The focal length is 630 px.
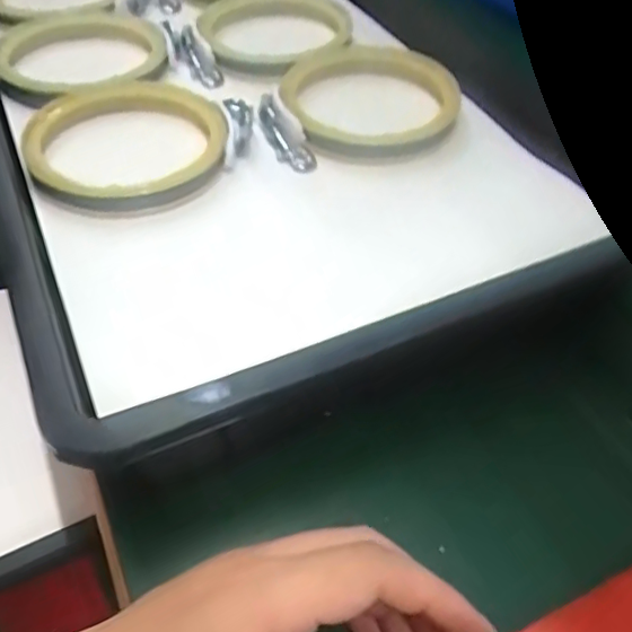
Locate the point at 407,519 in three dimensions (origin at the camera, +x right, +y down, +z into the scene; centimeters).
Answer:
(5.4, 12.0, 37.5)

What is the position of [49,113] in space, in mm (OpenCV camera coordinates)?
(-173, -131, 410)

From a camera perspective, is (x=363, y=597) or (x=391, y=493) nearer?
(x=363, y=597)

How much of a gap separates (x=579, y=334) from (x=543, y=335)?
21 mm

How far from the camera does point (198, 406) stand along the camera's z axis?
0.255 metres

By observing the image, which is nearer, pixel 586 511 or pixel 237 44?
pixel 586 511

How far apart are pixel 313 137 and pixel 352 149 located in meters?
0.028

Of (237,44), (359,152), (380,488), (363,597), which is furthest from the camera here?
(237,44)

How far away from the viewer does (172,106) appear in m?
0.446

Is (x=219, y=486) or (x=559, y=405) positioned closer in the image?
(x=219, y=486)

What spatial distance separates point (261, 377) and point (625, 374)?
0.740 ft

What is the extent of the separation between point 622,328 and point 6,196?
35.5 cm

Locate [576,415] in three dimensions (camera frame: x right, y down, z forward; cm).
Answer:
(15.3, 5.9, 37.3)

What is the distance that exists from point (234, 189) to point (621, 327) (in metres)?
0.242

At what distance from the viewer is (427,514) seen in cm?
37.4

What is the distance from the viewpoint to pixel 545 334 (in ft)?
1.175

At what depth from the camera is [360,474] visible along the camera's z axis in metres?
0.359

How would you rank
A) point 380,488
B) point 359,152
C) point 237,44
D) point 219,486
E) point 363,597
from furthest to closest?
1. point 237,44
2. point 359,152
3. point 380,488
4. point 219,486
5. point 363,597

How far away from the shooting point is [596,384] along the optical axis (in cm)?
36.8

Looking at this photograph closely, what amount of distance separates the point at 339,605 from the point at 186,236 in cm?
24.2

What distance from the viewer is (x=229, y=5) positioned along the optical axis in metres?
0.535

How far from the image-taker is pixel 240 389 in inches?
10.27

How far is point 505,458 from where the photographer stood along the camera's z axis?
1.222 feet
